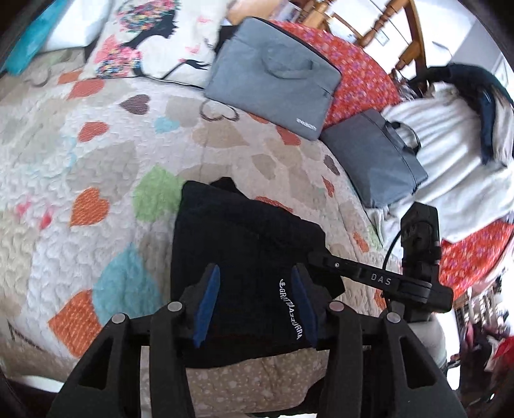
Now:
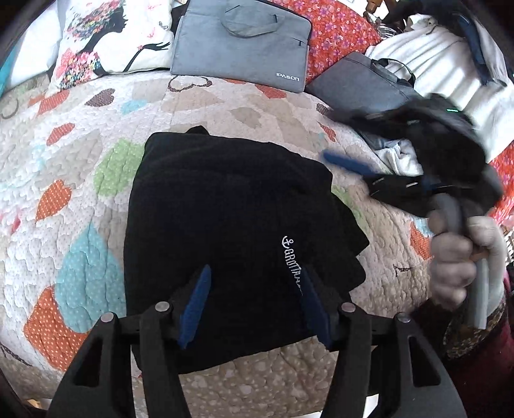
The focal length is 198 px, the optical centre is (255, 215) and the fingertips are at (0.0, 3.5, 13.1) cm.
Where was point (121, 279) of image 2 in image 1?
[158, 295]
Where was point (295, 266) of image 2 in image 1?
[287, 300]
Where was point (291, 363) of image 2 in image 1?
[267, 370]
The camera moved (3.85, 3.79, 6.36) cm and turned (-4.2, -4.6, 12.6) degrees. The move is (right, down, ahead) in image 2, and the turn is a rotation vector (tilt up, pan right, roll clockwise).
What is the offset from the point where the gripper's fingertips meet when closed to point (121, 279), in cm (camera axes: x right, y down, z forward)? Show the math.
In image 1: (158, 295)
Lens distortion: too large to triangulate
Depth ≈ 12.5 cm
Right of the camera ≈ -10.7 cm
Down from the camera ≈ 5.0 cm
Offset = (right, down, depth) - fingertips = (-10.7, 5.0, 12.5) - (0.0, 3.5, 13.1) = (-10.7, 1.5, -0.6) cm
Between the fingers? no
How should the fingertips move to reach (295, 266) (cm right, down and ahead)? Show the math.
In image 1: (287, 300)
Lens distortion: too large to triangulate
Depth ≈ 13.6 cm
Right of the camera = (x - centre x) · depth / focal length = (295 - 255) · 13.6 / 198 = 2.7 cm
Down from the camera = (y - centre y) · depth / focal length = (266 - 215) · 13.6 / 198 = 3.5 cm
Offset = (right, down, depth) - fingertips = (2.7, 3.5, 13.6) - (0.0, 3.5, 13.1) = (2.7, 0.0, 0.5) cm
Between the fingers? maybe
